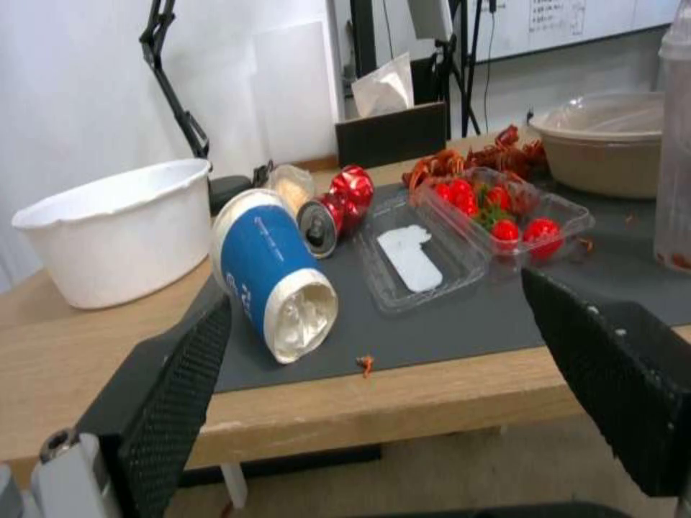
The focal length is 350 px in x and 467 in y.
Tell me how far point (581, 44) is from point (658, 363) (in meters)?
3.028

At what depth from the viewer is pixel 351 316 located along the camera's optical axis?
0.307 metres

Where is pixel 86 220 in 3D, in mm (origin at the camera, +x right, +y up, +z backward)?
(-267, 33, -363)

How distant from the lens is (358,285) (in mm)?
348

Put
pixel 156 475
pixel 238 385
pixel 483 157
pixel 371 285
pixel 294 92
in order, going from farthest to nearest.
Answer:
1. pixel 294 92
2. pixel 483 157
3. pixel 371 285
4. pixel 238 385
5. pixel 156 475

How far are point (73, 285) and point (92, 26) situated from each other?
0.596 metres

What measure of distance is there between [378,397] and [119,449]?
0.589 feet

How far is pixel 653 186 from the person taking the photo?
375 mm

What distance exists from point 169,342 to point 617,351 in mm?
105

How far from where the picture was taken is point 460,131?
240.2cm

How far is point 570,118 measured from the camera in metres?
0.479

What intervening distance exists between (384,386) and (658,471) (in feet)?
0.566

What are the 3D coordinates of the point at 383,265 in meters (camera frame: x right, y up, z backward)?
(0.043, -0.003, -0.369)

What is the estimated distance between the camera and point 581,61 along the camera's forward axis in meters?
2.561

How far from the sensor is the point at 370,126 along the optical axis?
708mm

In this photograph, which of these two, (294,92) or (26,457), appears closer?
(26,457)

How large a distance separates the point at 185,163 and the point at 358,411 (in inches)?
17.97

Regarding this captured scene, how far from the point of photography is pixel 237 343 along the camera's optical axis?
12.05 inches

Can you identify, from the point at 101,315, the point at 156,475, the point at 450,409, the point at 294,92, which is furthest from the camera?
the point at 294,92

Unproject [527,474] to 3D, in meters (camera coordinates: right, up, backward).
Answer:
(0.546, -0.471, -1.026)

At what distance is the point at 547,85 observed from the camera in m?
2.611

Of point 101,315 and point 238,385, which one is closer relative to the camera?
point 238,385
